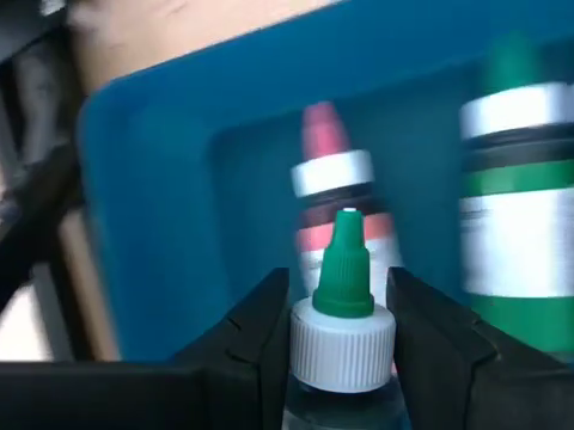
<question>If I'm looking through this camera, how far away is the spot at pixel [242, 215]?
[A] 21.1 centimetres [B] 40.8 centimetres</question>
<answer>[A]</answer>
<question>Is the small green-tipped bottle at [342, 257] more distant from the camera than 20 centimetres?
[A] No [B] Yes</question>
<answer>[A]</answer>
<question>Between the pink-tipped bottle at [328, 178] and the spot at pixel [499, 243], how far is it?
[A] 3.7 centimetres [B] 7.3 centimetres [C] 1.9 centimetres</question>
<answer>[B]</answer>
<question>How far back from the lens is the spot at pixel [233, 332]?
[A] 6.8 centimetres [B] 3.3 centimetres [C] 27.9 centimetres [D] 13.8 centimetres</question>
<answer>[A]</answer>
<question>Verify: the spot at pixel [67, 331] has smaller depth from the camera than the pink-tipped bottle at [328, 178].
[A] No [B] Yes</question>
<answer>[A]</answer>
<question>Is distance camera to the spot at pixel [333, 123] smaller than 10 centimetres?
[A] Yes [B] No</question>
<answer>[B]</answer>
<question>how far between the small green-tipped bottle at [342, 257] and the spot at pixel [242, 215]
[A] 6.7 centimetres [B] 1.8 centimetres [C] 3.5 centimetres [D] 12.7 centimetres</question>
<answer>[D]</answer>
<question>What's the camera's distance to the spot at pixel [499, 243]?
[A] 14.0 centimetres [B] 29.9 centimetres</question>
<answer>[A]</answer>
